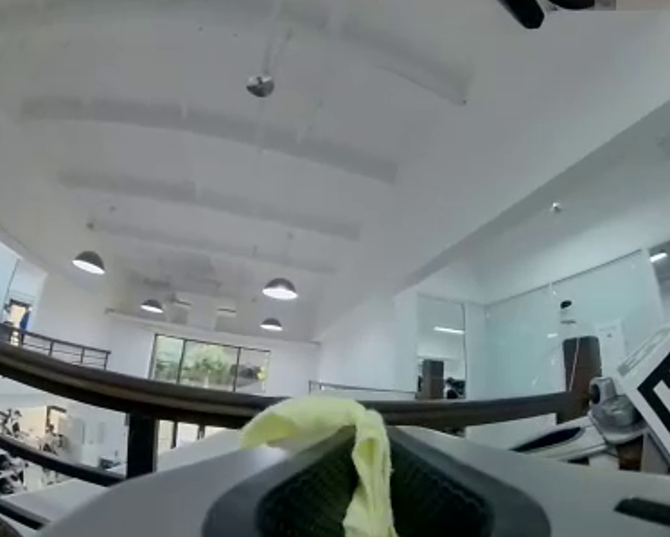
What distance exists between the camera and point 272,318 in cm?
651.0

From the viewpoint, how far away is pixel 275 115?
9.527 ft

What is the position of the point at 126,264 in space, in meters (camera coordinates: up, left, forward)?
(0.146, 4.498, 5.284)

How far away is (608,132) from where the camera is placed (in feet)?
3.007

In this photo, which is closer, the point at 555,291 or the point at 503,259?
the point at 555,291

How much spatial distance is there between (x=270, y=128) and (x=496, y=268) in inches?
151.84

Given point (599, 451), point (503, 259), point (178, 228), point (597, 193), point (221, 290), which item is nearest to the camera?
point (599, 451)

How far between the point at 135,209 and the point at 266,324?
11.974 ft

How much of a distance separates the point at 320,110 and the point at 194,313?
16.937 ft

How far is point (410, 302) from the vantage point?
3.566m

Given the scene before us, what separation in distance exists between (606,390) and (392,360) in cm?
342.7

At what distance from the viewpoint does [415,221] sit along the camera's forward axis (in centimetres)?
288.0

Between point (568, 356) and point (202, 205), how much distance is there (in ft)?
15.339

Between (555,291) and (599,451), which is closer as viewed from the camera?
(599,451)

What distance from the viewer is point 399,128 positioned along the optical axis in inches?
114.34

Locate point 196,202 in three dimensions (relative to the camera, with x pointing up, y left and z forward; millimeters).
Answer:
(1032, 2134, 4034)

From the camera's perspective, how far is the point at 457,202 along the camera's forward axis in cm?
220.2

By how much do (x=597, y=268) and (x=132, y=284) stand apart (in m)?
8.515

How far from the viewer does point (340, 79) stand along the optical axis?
2.443m

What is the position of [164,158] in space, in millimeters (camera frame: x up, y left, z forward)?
(1498, 2339, 3387)

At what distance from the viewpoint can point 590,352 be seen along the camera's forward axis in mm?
940

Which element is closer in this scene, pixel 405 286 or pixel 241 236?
pixel 405 286

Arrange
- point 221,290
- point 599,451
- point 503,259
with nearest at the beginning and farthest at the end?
point 599,451 < point 503,259 < point 221,290
